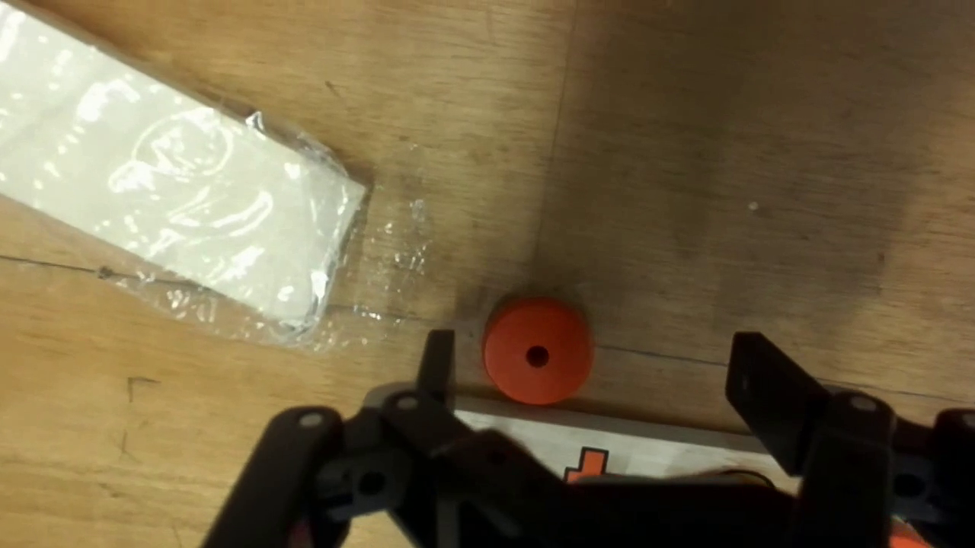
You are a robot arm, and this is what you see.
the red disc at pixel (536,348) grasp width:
3.6 centimeters
